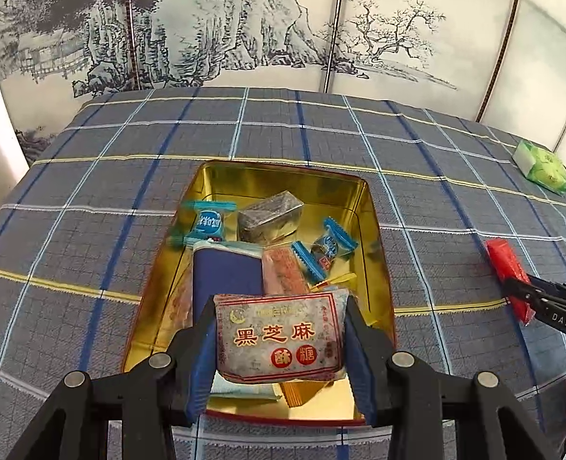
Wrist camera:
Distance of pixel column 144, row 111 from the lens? around 19.1 in
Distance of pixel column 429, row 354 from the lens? around 8.8 in
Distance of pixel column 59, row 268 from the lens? around 9.6 in
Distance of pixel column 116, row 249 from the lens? around 10.6 in
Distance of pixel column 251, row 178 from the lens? around 12.4 in
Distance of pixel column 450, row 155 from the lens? around 18.6 in
